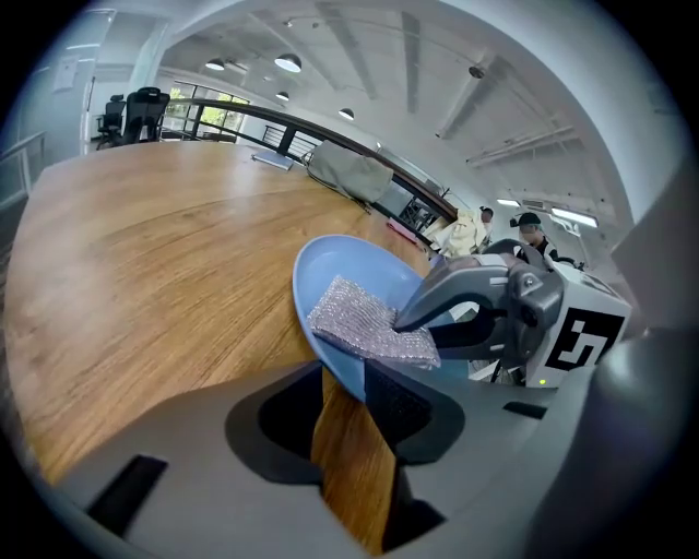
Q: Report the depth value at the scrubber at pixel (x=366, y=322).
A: 14.7 cm
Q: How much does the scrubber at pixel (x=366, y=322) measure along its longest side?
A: 10.7 cm
